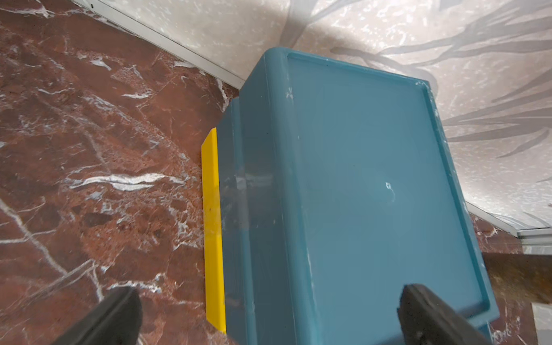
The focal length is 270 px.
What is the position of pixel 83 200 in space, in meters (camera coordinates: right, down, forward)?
(-0.220, 0.029, 0.308)

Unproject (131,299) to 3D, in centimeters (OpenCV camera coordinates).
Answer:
(-4.9, 3.9, 9.4)

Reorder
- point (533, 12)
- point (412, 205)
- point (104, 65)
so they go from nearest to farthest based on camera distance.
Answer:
point (412, 205) → point (533, 12) → point (104, 65)

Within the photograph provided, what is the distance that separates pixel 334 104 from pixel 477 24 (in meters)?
0.240

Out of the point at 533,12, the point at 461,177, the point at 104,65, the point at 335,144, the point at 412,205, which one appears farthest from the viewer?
the point at 461,177

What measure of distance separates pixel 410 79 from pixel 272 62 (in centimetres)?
15.1

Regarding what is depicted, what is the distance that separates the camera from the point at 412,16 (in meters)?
0.315

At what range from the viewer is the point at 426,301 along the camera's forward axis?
0.086 metres

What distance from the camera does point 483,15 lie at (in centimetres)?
29.8

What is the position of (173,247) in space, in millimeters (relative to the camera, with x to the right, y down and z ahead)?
(-127, 85, 342)

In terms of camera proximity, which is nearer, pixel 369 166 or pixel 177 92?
pixel 369 166

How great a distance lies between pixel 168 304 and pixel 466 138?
0.533 m

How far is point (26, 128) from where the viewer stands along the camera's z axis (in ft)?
0.969

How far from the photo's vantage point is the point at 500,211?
710 millimetres

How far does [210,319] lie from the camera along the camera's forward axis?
0.315 metres

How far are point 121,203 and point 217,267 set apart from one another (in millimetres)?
140

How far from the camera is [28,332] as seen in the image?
0.267 m

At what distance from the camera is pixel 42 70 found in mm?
313

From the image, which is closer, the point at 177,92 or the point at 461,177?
the point at 177,92

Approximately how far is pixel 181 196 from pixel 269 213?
0.672 ft

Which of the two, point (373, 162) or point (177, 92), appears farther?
point (177, 92)

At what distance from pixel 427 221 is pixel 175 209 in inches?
11.07

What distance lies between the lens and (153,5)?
1.218 ft
